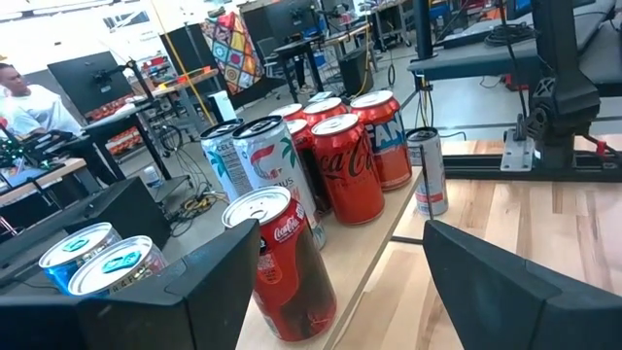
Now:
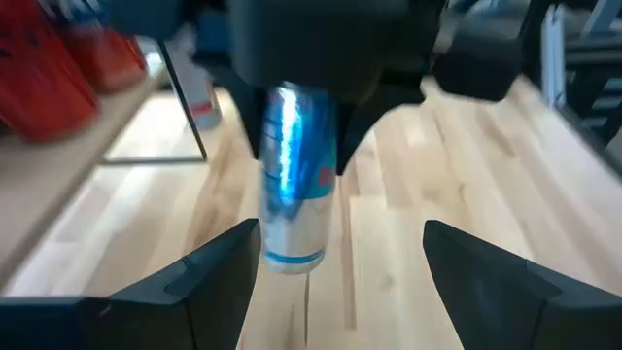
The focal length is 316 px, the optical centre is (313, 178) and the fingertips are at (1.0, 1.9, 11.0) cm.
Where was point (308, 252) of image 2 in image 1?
out of view
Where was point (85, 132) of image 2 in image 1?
[376, 219]
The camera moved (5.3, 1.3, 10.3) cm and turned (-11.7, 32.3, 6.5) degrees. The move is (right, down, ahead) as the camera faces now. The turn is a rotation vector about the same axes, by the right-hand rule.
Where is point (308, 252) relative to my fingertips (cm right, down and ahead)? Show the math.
Same point in image 1: out of view, so can't triangulate
Estimated depth ≈ 22.0 cm
Right of the camera = (x - centre x) * depth / focal length = (308 - 313) * 22.0 / 316 = -0.3 cm
Down from the camera = (y - centre y) * depth / focal length = (252 - 178) * 22.0 / 316 = 5.2 cm
From the fingertips = (right, down, depth) - fingertips = (-0.3, 5.2, 22.0) - (1.0, 1.9, 11.0) = (-1.3, 3.3, 11.0) cm
Between the fingers? no
